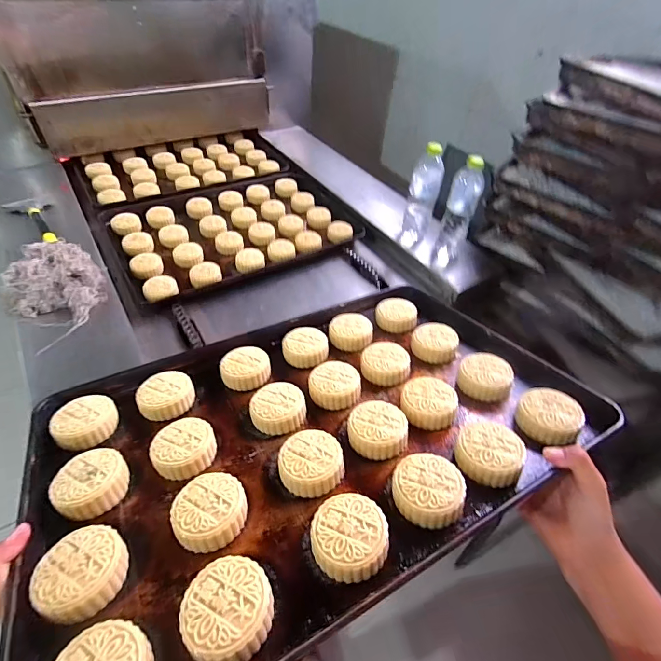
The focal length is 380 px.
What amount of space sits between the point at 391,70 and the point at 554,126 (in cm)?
118.9

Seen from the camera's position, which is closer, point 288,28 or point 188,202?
point 188,202

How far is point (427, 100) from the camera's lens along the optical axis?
1.622 meters

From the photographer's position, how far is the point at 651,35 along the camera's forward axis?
1.040 m

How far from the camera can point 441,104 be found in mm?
1584

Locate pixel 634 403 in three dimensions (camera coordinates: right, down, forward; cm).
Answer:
(73.7, 17.7, 91.5)

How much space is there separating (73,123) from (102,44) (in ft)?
0.735

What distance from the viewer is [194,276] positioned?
0.840 m

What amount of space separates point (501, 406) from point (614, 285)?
2.105ft

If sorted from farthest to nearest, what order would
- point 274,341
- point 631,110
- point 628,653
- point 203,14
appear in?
point 203,14, point 631,110, point 274,341, point 628,653

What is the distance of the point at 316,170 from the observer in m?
1.217

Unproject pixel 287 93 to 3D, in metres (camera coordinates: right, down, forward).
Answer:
(-0.154, -0.847, 1.349)

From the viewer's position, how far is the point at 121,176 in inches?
45.12

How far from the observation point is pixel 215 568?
30.6cm

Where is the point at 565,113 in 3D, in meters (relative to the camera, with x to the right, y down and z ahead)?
(0.480, -0.443, 0.770)

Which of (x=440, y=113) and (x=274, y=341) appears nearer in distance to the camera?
(x=274, y=341)

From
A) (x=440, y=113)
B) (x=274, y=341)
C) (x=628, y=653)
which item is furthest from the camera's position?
(x=440, y=113)

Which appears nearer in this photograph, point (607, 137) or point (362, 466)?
point (362, 466)

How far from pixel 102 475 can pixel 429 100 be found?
179.6 cm

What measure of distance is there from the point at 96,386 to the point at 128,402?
0.050 metres

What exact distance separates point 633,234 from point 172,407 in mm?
936

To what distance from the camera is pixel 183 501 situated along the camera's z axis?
356 millimetres

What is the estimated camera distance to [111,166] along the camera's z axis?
116.0 cm
